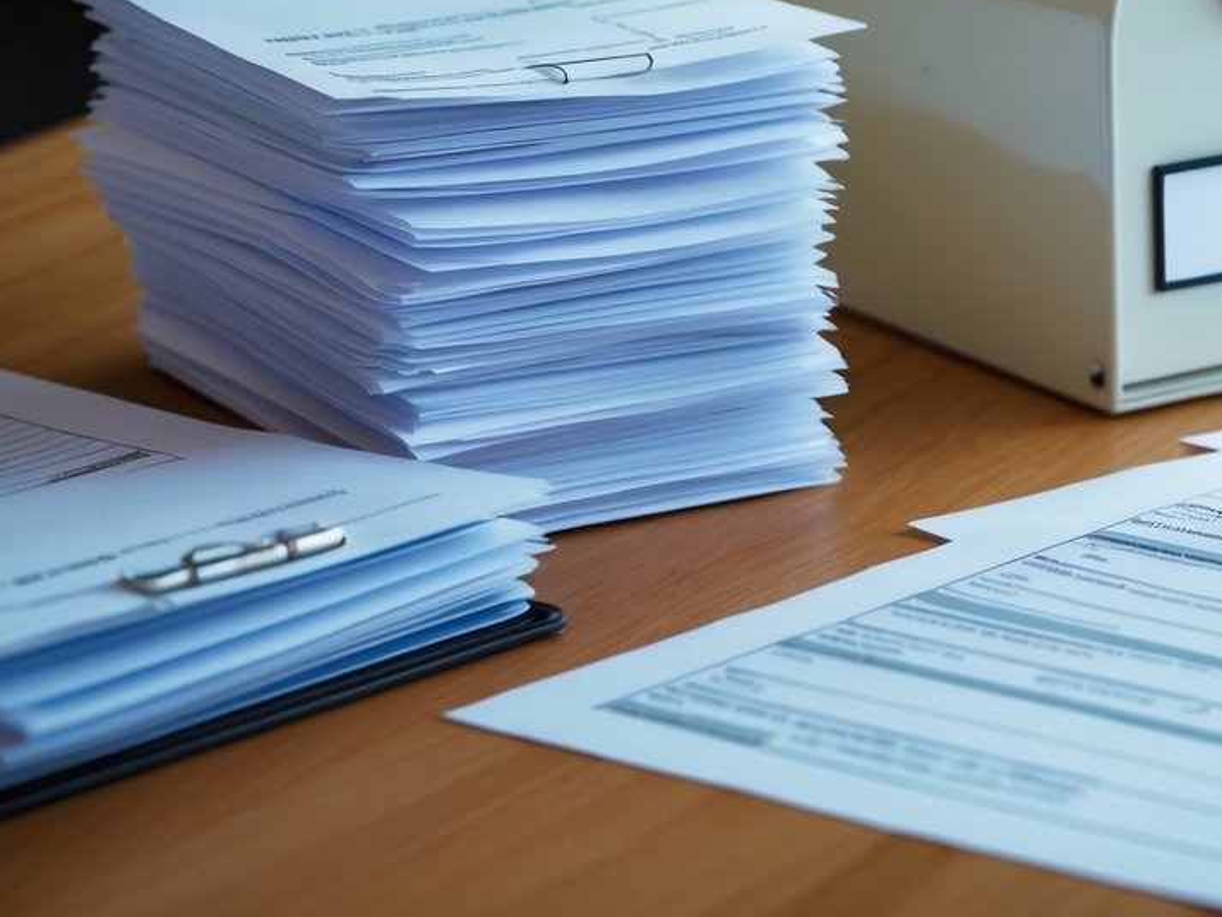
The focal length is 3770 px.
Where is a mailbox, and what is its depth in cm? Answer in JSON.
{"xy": [1084, 60], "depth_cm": 115.5}
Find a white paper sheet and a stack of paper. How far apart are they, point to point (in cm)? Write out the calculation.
White paper sheet: pixel (458, 16), depth ≈ 112.8 cm
Stack of paper: pixel (480, 203), depth ≈ 106.2 cm
Gap in the image plane ≈ 6.0 cm
Depth gap = 112.8 - 106.2 = 6.6 cm
Straight-line distance = √(gap in the image plane² + depth gap²) = √(6.0² + 6.6²) = 8.9 cm
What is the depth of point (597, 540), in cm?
108.3
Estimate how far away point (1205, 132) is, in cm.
117.6
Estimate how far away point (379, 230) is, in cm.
105.6
